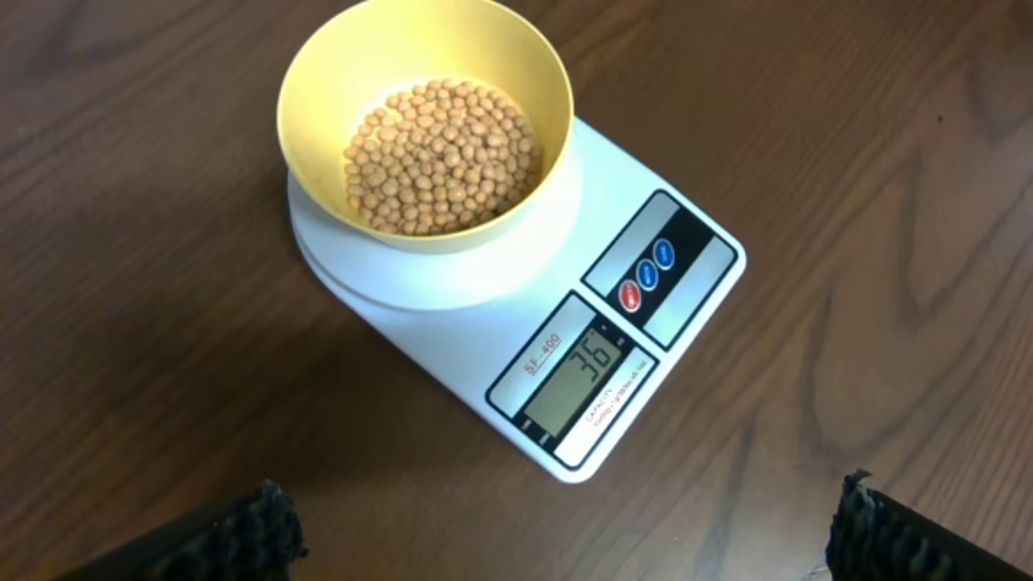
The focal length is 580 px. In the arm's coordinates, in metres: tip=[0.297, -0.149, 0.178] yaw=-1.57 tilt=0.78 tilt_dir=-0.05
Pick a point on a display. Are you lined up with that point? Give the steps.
Display: at (590, 361)
Where the gripper would land, going straight down: (547, 516)
Error right in the picture ≈ 0.019 m
Error up in the picture ≈ 0.070 m
Picture right, in the arm's axes = (cos(yaw), sin(yaw)) = (cos(-1.57), sin(-1.57)) = (0.001, -1.000)
Picture up, in the arm's axes = (-sin(yaw), cos(yaw)) = (1.000, 0.001)
Move = error right · picture right + error up · picture up = 0.019 · (0.001, -1.000) + 0.070 · (1.000, 0.001) = (0.070, -0.019) m
New position = tip + move = (0.297, -0.149) + (0.070, -0.019) = (0.367, -0.168) m
Length of the move = √(0.070² + (-0.019)²) = 0.073 m
Lined up (within 0.02 m)? 0.073 ≥ 0.02, so no
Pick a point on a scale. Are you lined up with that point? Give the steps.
Scale: at (551, 318)
Where the gripper would land, going straight down: (547, 516)
Error right in the picture ≈ 0.000 m
Error up in the picture ≈ 0.089 m
Picture right, in the arm's axes = (cos(yaw), sin(yaw)) = (cos(-1.57), sin(-1.57)) = (0.001, -1.000)
Picture up, in the arm's axes = (-sin(yaw), cos(yaw)) = (1.000, 0.001)
Move = error right · picture right + error up · picture up = 0.000 · (0.001, -1.000) + 0.089 · (1.000, 0.001) = (0.089, 0.000) m
New position = tip + move = (0.297, -0.149) + (0.089, 0.000) = (0.386, -0.149) m
Length of the move = √(0.089² + 0.000²) = 0.089 m
Lined up (within 0.02 m)? 0.089 ≥ 0.02, so no
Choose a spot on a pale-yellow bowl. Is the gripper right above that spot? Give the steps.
Pale-yellow bowl: at (394, 43)
Where the gripper would land, going straight down: (547, 516)
Error right in the picture ≈ -0.075 m
Error up in the picture ≈ 0.205 m
Picture right, in the arm's axes = (cos(yaw), sin(yaw)) = (cos(-1.57), sin(-1.57)) = (0.001, -1.000)
Picture up, in the arm's axes = (-sin(yaw), cos(yaw)) = (1.000, 0.001)
Move = error right · picture right + error up · picture up = -0.075 · (0.001, -1.000) + 0.205 · (1.000, 0.001) = (0.205, 0.075) m
New position = tip + move = (0.297, -0.149) + (0.205, 0.075) = (0.502, -0.074) m
Length of the move = √(0.205² + 0.075²) = 0.218 m
Lined up (within 0.02 m)? 0.218 ≥ 0.02, so no
